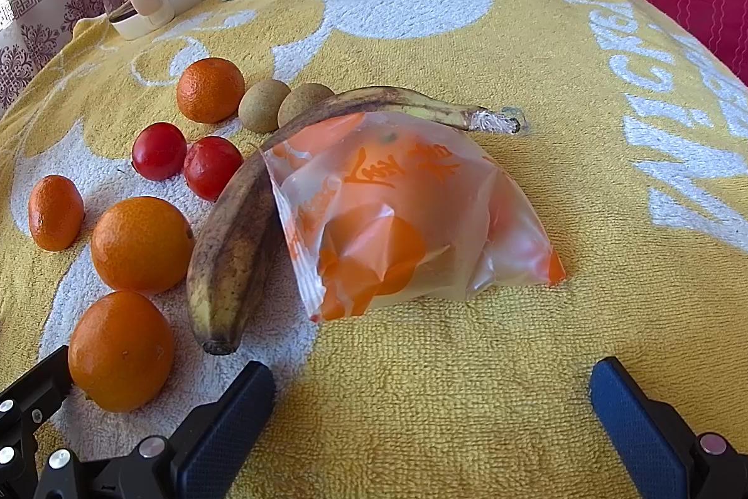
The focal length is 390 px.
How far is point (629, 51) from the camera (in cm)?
22.1
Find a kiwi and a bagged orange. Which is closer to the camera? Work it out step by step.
Kiwi: at (304, 95), depth ≈ 15.3 cm
Bagged orange: at (395, 208), depth ≈ 8.7 cm
Depths: 8.7 < 15.3
Closer to the camera: bagged orange
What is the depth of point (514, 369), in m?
0.108
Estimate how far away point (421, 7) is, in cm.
24.7
